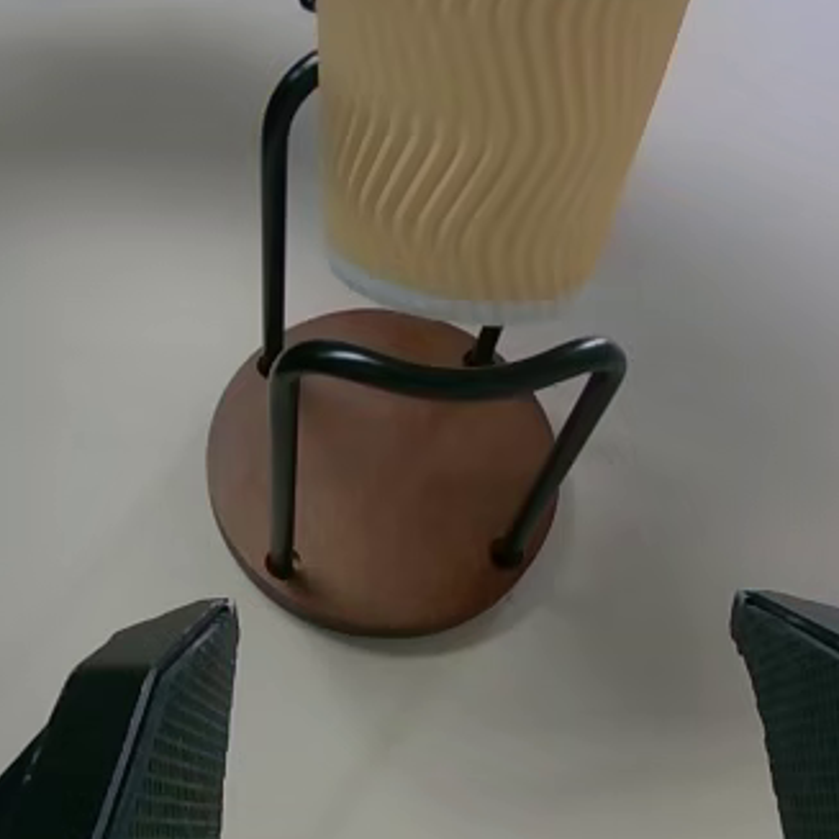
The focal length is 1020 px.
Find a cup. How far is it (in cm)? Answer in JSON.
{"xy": [496, 24], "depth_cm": 15.7}
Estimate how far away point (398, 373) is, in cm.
18.5
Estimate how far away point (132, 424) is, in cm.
30.0
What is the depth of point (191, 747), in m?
0.083
